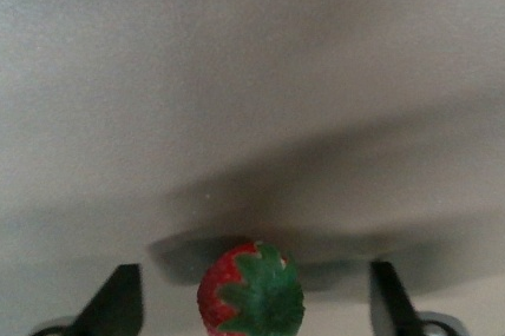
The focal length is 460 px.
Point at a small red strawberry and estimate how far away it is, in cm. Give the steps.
Location: (250, 297)
Edges: (202, 315), (301, 289)
Size in pixels = sqrt((301 - 202)**2 + (315 - 289)**2) = 102 px
True size ~ 3.1 cm
Distance = focal length * true size / size in pixels = 460 * 3.1 / 102 = 14.0 cm
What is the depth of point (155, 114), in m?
0.130
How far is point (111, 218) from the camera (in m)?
0.151
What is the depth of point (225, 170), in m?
0.137
